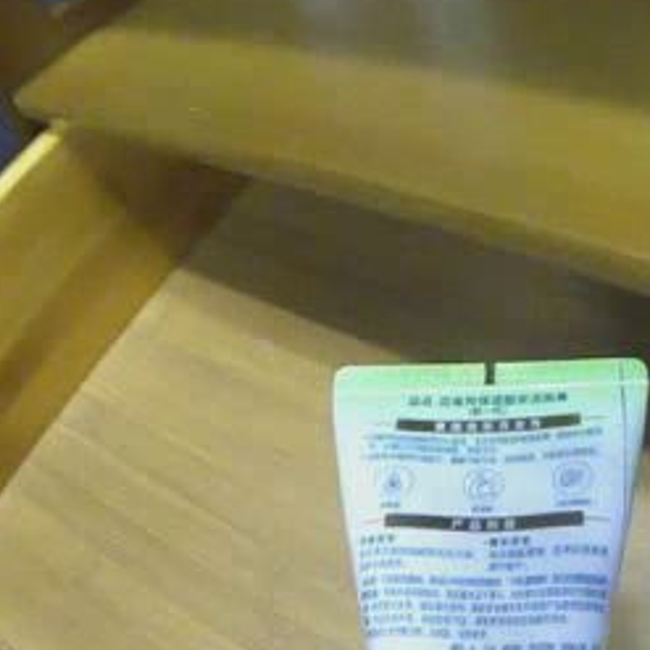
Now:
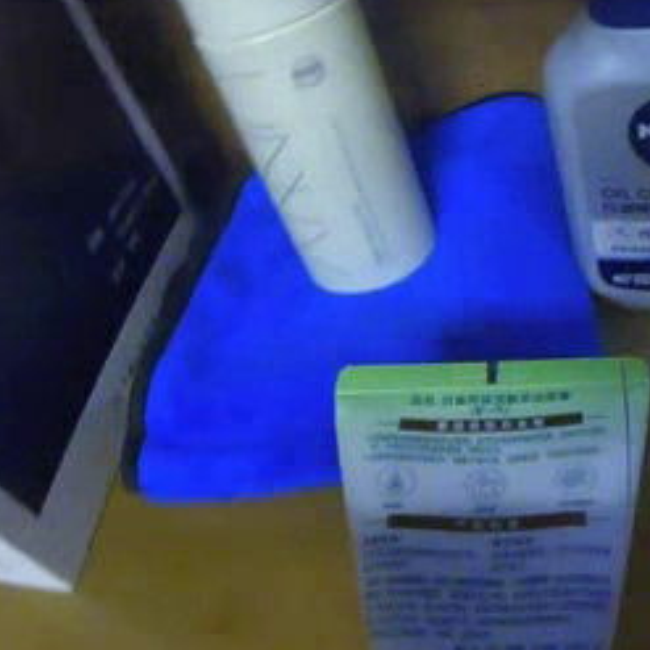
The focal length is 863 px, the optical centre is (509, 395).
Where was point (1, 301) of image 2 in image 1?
out of view
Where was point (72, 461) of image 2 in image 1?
out of view
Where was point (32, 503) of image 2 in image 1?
out of view
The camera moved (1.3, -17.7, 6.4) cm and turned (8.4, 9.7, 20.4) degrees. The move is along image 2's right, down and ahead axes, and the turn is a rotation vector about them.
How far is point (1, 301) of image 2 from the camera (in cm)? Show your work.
Same point in image 1: out of view, so can't triangulate
Depth ≈ 20.3 cm
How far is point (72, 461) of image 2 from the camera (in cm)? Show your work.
Same point in image 1: out of view, so can't triangulate
Depth ≈ 22.3 cm
